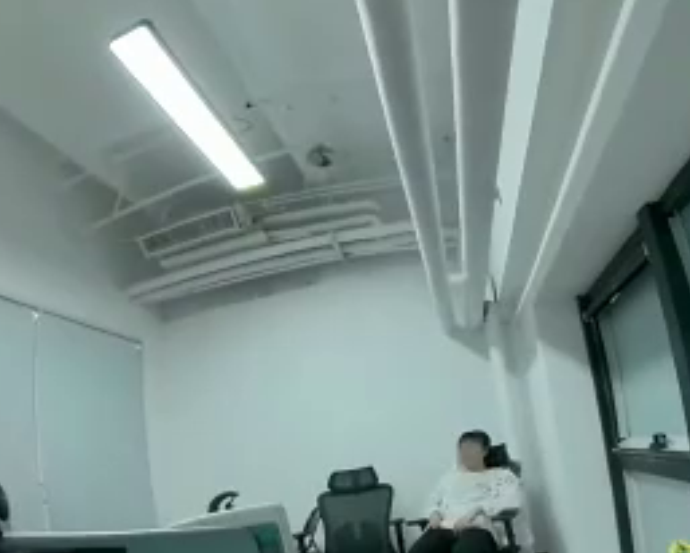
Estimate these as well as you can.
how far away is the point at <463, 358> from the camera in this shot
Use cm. 309.0 cm
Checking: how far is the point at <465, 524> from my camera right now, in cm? 188.8 cm
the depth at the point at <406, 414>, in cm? 305.1 cm
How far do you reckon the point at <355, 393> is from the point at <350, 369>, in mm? 208 mm
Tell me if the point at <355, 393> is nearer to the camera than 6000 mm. yes
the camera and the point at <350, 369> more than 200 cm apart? yes
